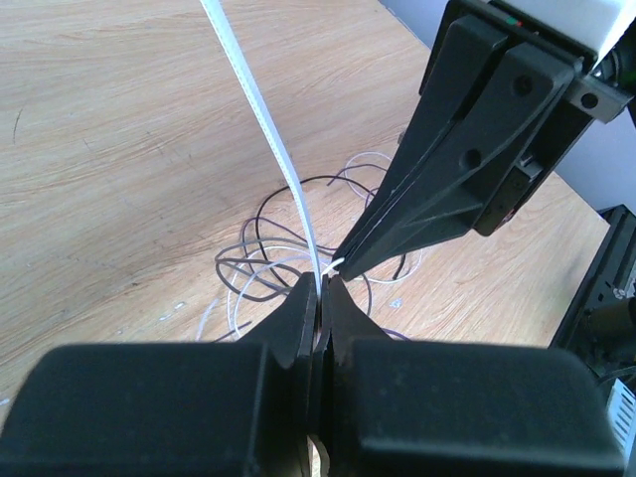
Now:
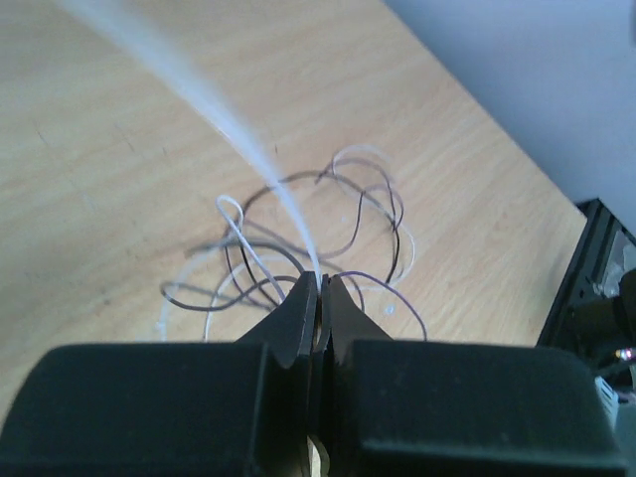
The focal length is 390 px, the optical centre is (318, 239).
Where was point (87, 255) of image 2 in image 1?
[120, 243]
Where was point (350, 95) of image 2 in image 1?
[364, 107]
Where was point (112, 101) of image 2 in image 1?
[146, 114]
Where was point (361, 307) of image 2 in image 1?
[367, 301]
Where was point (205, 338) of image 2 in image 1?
[219, 319]
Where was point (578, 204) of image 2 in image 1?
[601, 210]
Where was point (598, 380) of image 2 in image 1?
[617, 383]
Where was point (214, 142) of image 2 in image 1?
[234, 148]
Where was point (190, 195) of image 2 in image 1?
[211, 194]
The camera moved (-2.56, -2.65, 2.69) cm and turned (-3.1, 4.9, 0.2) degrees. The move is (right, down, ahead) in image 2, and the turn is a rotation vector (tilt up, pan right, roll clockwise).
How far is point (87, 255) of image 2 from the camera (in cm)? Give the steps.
Match in image 1: (120, 243)
Lens distortion: small
Corrected for the turn = (120, 243) rotated by (3.1, -4.9, -0.2) degrees = (76, 222)
Disparity in y = 222 - 255 = -33 px
Pixels from centre = 222 - 239 = -17 px
Depth = (focal length × move down - pixels from centre × move ahead) / disparity = (390 × (-2.65) - (-17) × 2.69) / (-33) = (-1033.5 - (-45.73)) / (-33) = -987.77 / (-33) = 29.9 cm
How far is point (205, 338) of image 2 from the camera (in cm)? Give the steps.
Match in image 1: (219, 319)
Lens distortion: small
Corrected for the turn = (219, 319) rotated by (3.1, -4.9, -0.2) degrees = (184, 299)
Disparity in y = 299 - 338 = -39 px
Pixels from centre = 299 - 239 = 60 px
Depth = (focal length × move down - pixels from centre × move ahead) / disparity = (390 × (-2.65) - 60 × 2.69) / (-39) = (-1033.5 - 161.4) / (-39) = -1194.9 / (-39) = 30.6 cm
